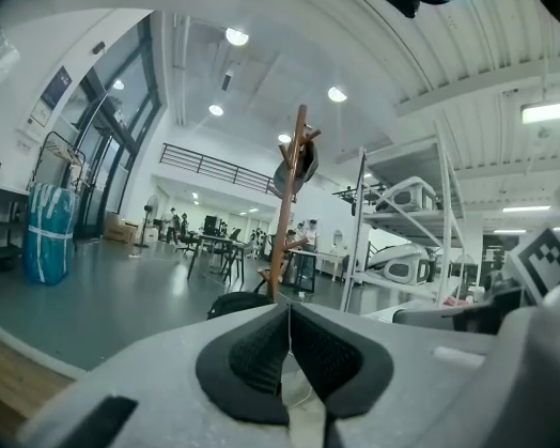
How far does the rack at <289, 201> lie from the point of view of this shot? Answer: Approximately 54 centimetres
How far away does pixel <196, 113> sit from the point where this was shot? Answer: Approximately 481 centimetres
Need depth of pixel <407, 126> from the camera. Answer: Approximately 151 centimetres
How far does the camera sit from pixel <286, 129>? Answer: Approximately 564 centimetres
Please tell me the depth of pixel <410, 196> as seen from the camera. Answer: Approximately 76 centimetres
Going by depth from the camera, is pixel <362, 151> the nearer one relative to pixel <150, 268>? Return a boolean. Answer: True
